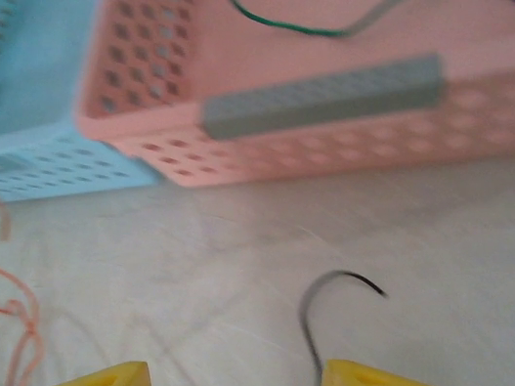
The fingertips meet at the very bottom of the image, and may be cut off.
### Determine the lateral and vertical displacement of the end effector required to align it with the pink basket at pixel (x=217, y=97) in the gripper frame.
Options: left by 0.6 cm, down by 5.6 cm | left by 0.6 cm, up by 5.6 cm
left by 0.6 cm, up by 5.6 cm

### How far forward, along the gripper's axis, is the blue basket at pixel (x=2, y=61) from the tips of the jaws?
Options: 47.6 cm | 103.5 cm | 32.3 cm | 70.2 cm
32.3 cm

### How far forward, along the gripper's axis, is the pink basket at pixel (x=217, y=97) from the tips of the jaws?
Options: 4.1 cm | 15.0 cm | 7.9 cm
7.9 cm

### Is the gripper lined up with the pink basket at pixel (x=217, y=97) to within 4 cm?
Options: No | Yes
No

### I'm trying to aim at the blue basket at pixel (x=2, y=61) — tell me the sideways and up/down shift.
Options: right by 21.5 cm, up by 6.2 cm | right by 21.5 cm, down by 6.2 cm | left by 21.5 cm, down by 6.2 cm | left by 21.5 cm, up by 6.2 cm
left by 21.5 cm, up by 6.2 cm

